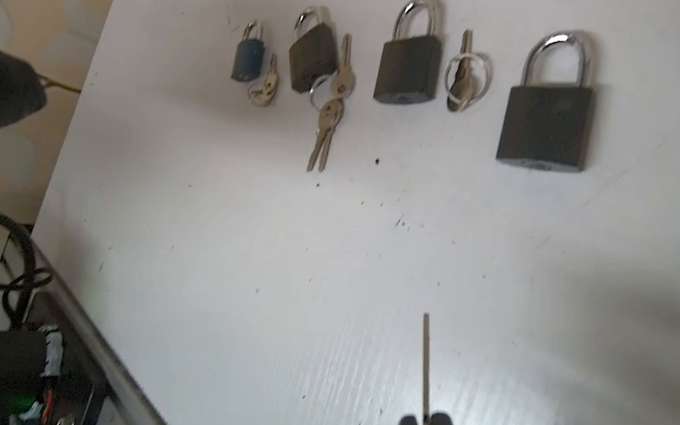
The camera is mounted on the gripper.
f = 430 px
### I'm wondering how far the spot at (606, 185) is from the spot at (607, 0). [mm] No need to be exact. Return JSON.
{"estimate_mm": 69}

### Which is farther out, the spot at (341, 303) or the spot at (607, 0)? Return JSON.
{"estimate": "spot at (341, 303)"}

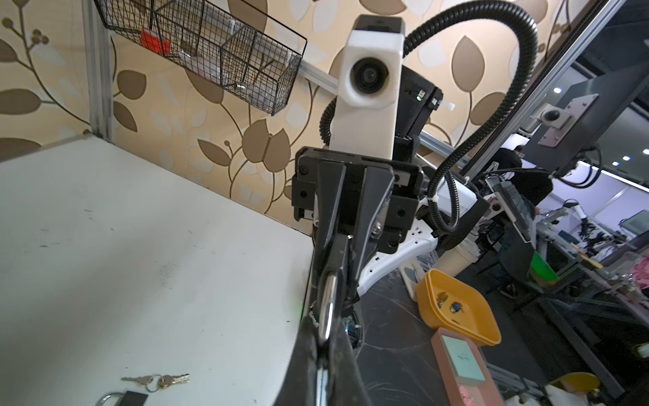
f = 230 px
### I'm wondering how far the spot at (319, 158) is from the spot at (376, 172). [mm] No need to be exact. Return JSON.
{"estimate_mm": 43}

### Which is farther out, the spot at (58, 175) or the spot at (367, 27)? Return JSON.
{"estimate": "spot at (58, 175)"}

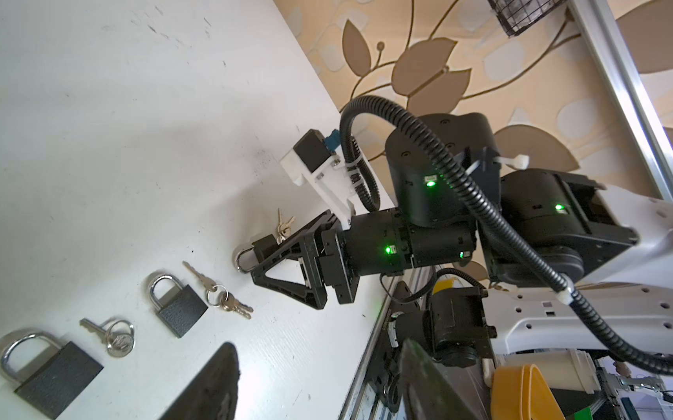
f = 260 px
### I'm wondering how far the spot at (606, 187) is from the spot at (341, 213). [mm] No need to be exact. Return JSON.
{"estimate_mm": 213}

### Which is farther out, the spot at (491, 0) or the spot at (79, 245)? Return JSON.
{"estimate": "spot at (491, 0)"}

